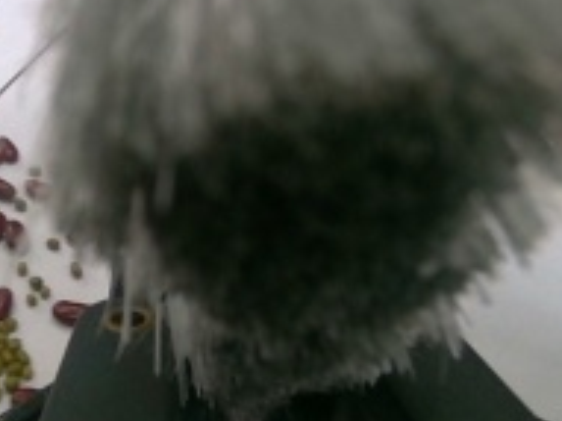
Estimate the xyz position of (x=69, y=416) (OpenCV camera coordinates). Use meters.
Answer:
(-0.021, 0.021, 0.061)

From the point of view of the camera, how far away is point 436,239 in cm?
5.8

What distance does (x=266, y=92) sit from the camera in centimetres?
4.8

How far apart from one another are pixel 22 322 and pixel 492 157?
7.28 inches

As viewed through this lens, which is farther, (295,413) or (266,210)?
(295,413)

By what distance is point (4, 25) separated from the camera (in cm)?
34.3

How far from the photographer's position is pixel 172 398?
66mm

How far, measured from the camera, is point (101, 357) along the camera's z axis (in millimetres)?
71

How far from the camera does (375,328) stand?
0.208 ft

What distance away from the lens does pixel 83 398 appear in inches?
2.52

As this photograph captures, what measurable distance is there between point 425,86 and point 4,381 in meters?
0.176

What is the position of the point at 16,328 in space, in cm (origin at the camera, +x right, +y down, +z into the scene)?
(-8.7, 3.9, 20.0)

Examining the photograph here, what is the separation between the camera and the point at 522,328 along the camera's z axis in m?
0.289

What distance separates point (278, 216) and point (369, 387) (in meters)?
0.028

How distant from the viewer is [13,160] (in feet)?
0.850

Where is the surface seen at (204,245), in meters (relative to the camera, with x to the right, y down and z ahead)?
(-0.007, 0.003, 0.055)

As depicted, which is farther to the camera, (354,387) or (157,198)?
(354,387)

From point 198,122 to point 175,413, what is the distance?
0.107ft

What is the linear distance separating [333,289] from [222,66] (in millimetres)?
23

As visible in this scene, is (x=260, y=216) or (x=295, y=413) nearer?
(x=260, y=216)
